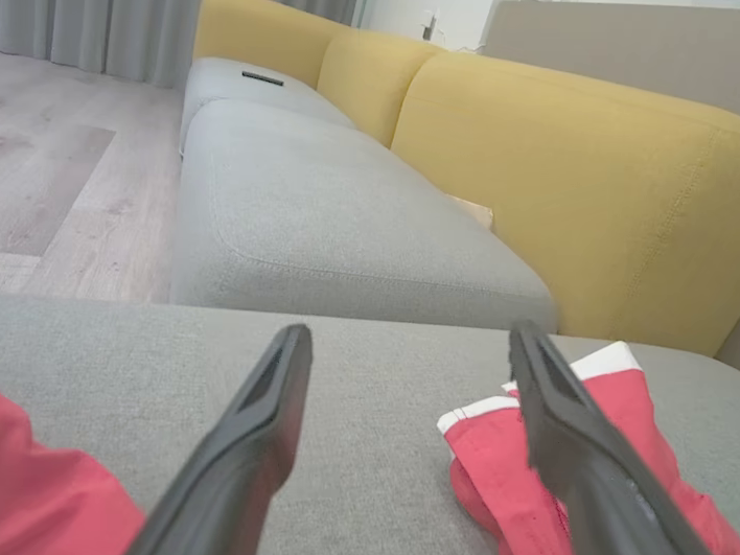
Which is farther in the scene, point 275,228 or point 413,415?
point 275,228

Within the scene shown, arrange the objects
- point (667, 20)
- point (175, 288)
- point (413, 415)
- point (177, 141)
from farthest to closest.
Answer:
1. point (177, 141)
2. point (667, 20)
3. point (175, 288)
4. point (413, 415)

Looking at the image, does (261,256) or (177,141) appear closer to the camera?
(261,256)

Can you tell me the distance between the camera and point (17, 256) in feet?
3.655

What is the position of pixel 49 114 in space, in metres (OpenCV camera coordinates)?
(-1.290, -0.658, 2.147)

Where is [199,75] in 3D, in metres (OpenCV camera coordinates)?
(-0.643, -0.763, 1.999)

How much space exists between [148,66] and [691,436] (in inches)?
143.85

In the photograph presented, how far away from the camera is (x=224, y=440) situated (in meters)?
0.076

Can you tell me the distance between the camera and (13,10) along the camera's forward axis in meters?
2.957

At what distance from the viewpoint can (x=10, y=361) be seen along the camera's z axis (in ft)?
1.009

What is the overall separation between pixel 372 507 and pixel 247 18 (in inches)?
109.56

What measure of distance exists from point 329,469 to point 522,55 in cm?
166.6

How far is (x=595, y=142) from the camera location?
0.848 m

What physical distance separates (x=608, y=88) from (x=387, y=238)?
53.9 cm

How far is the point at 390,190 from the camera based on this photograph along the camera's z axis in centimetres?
95.9

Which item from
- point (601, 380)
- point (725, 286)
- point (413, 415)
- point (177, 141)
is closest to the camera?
point (601, 380)

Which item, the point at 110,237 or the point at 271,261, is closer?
the point at 271,261

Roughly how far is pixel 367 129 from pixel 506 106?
32.38 inches

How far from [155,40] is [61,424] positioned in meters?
3.564

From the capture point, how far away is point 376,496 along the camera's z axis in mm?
269

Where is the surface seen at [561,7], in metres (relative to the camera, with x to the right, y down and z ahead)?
(0.560, -0.790, 1.470)

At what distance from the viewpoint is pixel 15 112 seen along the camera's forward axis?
202.9 centimetres

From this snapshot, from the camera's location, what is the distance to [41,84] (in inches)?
100.60
